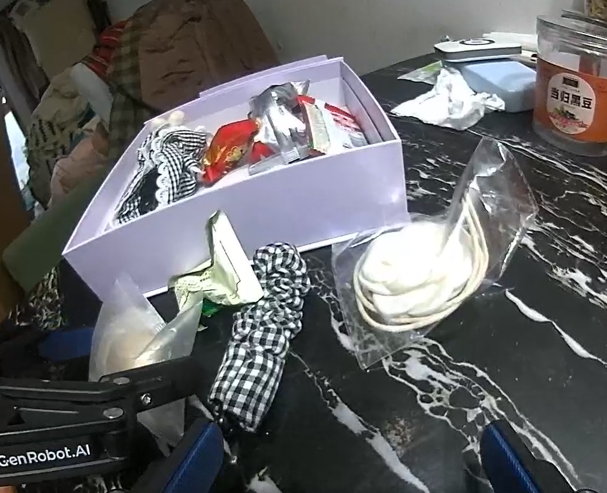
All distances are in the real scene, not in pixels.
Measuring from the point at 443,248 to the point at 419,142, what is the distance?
0.531ft

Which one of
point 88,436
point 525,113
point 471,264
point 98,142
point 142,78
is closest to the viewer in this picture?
point 88,436

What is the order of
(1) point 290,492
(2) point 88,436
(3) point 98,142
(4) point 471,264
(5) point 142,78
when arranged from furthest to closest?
(3) point 98,142
(5) point 142,78
(4) point 471,264
(1) point 290,492
(2) point 88,436

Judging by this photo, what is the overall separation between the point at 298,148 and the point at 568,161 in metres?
0.219

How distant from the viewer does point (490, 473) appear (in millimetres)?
87

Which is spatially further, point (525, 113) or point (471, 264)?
point (525, 113)

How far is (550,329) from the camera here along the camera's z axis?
0.142m

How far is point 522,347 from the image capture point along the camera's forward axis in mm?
141

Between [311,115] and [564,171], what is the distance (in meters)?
0.201

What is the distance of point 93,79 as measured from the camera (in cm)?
68.1

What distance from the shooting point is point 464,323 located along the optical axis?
15.9cm

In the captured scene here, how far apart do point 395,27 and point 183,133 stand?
0.484 m

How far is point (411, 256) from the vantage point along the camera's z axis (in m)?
0.171

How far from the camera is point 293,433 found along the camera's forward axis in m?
0.143

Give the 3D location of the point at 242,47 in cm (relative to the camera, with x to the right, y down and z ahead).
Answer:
(-16.1, -49.8, 81.2)

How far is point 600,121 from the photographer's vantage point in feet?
0.689

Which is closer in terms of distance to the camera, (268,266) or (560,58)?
(268,266)

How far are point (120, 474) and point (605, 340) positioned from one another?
0.831ft

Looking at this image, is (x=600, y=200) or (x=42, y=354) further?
(x=600, y=200)

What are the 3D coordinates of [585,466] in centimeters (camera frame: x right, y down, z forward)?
(10.9, 8.1, 9.3)

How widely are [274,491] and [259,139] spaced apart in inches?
9.88

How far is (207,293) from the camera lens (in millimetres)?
190

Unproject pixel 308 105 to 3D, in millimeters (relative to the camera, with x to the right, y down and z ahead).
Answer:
(1, -124, 307)
